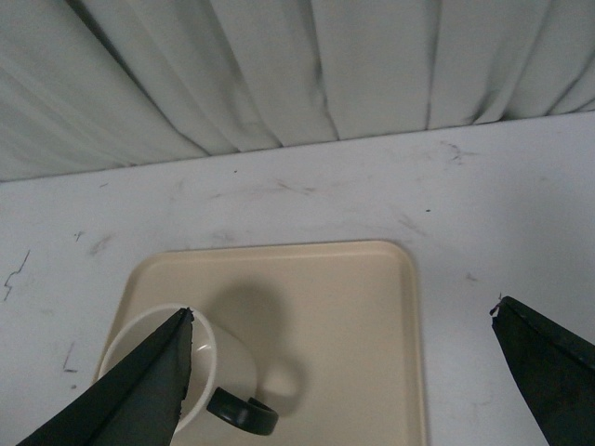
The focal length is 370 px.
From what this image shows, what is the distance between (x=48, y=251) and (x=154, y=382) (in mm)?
504

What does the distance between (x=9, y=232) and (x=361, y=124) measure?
0.52m

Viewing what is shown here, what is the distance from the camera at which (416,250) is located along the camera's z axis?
0.34 metres

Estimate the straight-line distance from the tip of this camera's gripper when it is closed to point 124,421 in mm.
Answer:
53

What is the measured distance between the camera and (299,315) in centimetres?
34.0

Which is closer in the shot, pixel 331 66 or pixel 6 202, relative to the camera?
pixel 331 66

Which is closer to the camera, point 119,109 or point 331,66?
point 331,66

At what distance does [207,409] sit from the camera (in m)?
0.24

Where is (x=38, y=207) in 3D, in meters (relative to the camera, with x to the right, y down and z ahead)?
(-0.385, -0.029, 0.545)

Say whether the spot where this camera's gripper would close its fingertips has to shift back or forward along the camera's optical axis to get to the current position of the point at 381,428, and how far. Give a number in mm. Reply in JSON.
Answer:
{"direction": "forward", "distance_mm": 177}

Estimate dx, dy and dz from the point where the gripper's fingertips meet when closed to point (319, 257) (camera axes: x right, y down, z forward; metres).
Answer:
(0.013, 0.007, 0.265)

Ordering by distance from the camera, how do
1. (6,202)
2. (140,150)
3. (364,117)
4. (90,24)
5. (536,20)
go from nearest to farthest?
(536,20) → (90,24) → (364,117) → (140,150) → (6,202)

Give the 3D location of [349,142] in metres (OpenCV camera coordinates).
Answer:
(0.060, -0.099, 0.433)

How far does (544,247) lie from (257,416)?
0.27 meters

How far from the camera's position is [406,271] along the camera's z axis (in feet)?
1.08

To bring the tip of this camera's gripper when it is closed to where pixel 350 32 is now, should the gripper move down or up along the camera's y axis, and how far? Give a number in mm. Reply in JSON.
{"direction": "up", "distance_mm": 174}

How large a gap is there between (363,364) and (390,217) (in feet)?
0.47

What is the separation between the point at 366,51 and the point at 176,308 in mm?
255

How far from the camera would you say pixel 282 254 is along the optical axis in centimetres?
37.6

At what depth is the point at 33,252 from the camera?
1.629 feet

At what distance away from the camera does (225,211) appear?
0.43 metres

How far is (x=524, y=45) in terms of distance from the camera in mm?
285

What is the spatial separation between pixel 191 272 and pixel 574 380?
0.37 metres

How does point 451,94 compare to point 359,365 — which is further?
point 451,94

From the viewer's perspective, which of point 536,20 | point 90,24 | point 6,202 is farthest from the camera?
point 6,202

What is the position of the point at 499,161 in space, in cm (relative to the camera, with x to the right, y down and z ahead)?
(20.1, -6.6, 36.6)

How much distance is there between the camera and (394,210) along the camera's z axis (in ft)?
1.22
